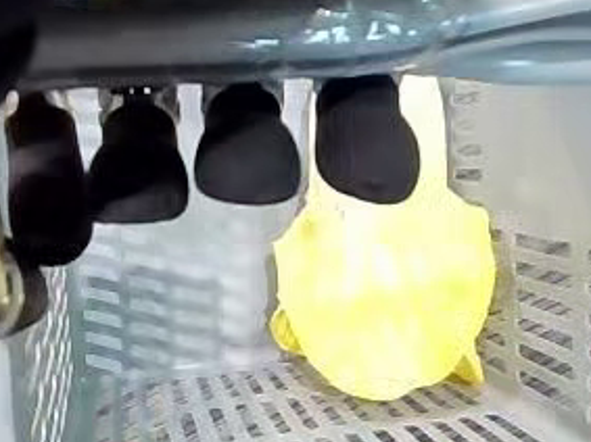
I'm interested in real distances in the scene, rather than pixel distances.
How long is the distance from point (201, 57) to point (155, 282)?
0.307 m

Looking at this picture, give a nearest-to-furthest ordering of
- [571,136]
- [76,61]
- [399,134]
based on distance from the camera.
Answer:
[76,61]
[399,134]
[571,136]

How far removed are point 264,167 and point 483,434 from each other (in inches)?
10.10

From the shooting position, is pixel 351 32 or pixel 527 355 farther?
pixel 527 355

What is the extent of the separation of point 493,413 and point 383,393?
0.051m

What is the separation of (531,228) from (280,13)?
0.279 m

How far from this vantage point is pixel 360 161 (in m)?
0.124

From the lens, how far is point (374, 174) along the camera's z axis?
0.406 feet

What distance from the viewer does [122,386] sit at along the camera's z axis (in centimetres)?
37.2

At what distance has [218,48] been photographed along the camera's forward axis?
0.316ft

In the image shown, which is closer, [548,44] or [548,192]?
[548,44]

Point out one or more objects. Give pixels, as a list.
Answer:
- yellow vegetable (387, 288)

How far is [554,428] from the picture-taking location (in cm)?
34.6

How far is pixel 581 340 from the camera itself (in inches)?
13.03

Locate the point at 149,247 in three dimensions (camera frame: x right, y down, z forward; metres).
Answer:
(-0.089, 0.017, 0.384)

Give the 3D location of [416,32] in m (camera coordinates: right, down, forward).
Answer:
(0.018, -0.028, 0.100)

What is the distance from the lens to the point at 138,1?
0.093 m

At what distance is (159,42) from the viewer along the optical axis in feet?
0.309
